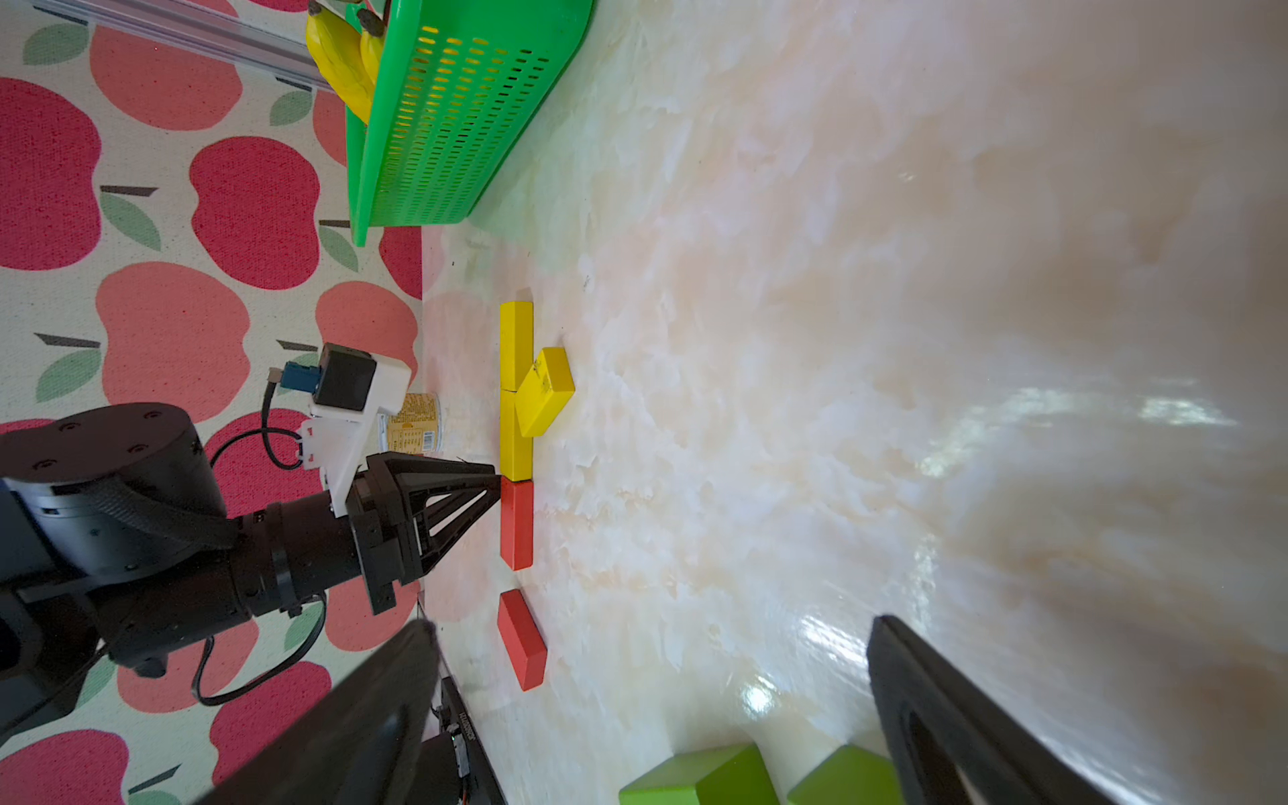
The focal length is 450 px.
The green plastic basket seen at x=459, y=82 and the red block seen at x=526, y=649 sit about 340 millimetres from each other.
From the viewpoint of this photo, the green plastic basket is 259 millimetres away.
